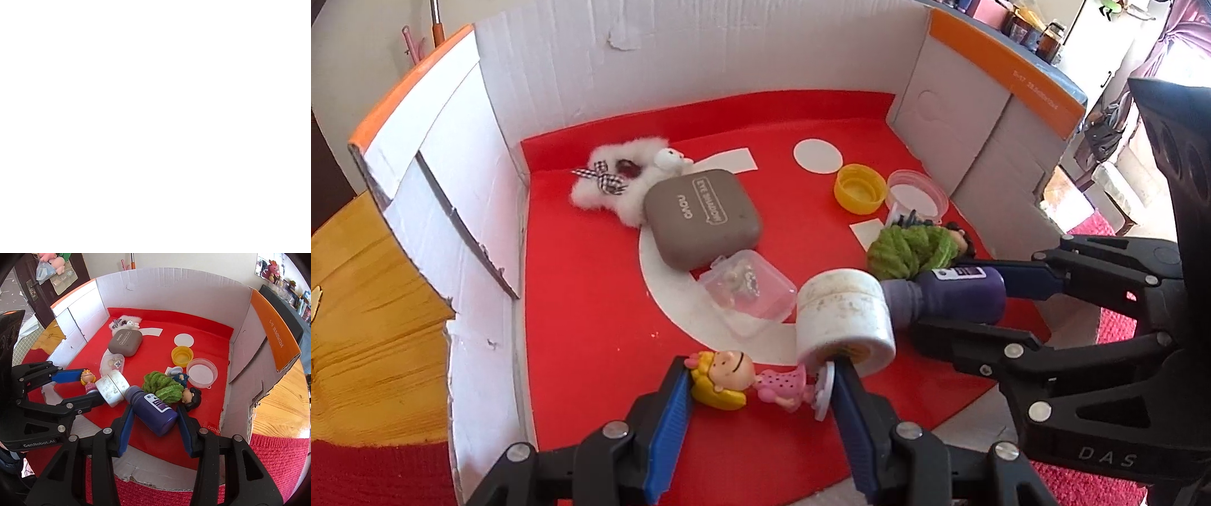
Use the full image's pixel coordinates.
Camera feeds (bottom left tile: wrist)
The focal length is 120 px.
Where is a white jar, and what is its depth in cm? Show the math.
Pixel: (112, 387)
Edge pixels: (105, 374), (123, 400)
Size in the image = √((123 - 105)² + (400 - 374)²) = 32 px
Real size ≈ 3.4 cm
Distance = focal length · real size / size in the image = 120 · 3.4 / 32 = 12.8 cm
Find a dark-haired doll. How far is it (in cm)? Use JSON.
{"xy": [191, 398], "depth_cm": 11.8}
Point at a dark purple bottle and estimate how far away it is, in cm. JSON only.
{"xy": [155, 415], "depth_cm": 9.7}
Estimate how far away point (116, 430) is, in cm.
7.8
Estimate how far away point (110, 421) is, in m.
0.131
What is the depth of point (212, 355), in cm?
16.2
